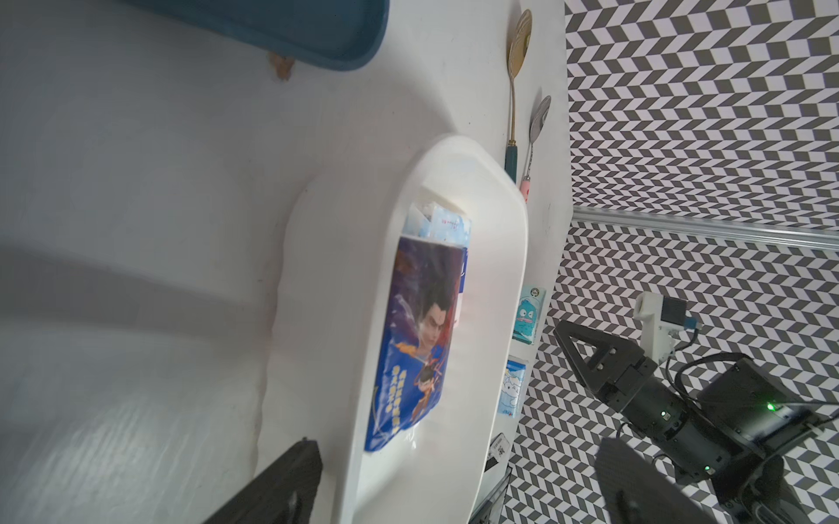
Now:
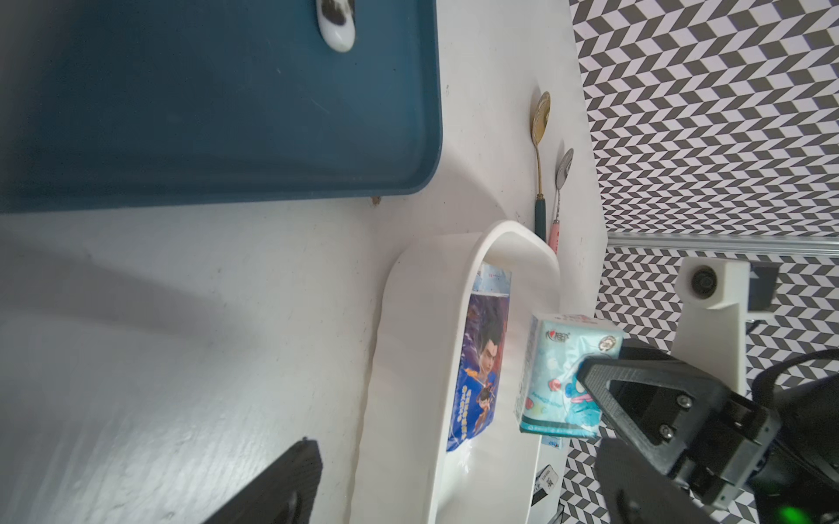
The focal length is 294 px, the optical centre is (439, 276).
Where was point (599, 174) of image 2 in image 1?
[572, 141]
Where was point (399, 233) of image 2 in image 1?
[324, 135]
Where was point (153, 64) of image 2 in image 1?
out of view
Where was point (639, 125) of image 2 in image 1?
[617, 87]
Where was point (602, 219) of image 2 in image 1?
[570, 191]
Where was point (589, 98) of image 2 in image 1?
[570, 48]
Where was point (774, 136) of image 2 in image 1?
[742, 113]
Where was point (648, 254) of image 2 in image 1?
[609, 231]
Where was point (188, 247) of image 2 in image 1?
out of view
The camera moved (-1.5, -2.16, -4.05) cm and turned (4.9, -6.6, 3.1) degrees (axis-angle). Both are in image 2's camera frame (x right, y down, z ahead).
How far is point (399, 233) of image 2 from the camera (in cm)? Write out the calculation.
Same point in image 1: (324, 135)
Lens distortion: small
Corrected for the turn = (324, 135) rotated by (-4.9, 6.6, -3.1) degrees = (359, 174)
Disparity in y = 174 − 233 = -59 px
Pixels from centre = 174 − 276 = -102 px
Depth = (focal length × move down − pixels from centre × move ahead) / disparity = (294 × (-2.16) − (-102) × (-4.05)) / (-59) = (-635.04 − 413.1) / (-59) = -1048.14 / (-59) = 17.8 cm
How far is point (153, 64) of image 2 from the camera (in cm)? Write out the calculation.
Same point in image 1: out of view, so can't triangulate
Depth ≈ 9.1 cm
